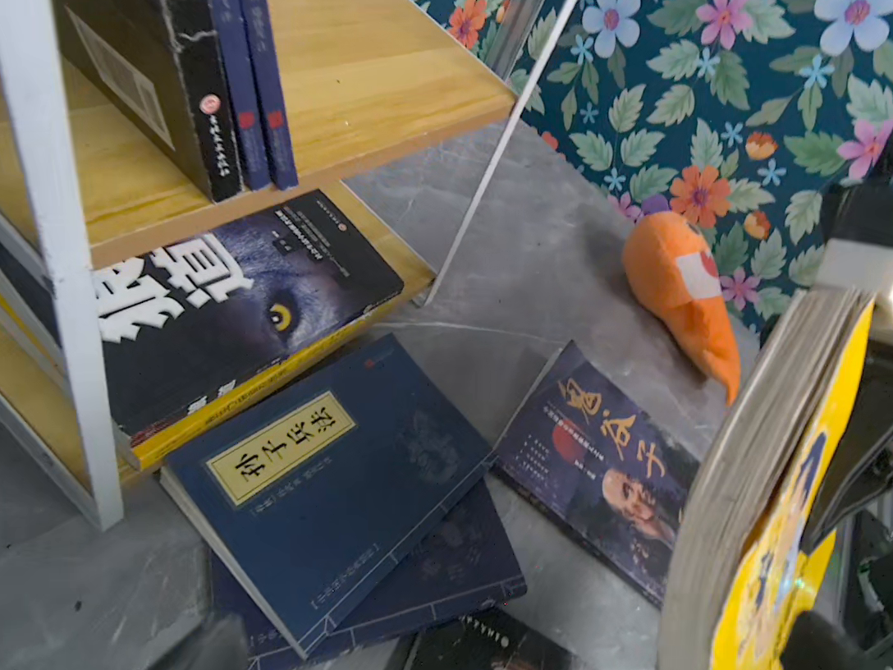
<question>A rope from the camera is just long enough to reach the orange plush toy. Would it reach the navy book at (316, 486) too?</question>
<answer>yes</answer>
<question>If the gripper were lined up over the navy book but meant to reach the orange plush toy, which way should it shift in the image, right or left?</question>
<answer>right</answer>
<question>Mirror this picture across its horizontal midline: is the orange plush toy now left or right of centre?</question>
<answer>right</answer>
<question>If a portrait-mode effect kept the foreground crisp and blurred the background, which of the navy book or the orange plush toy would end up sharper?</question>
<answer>the navy book</answer>
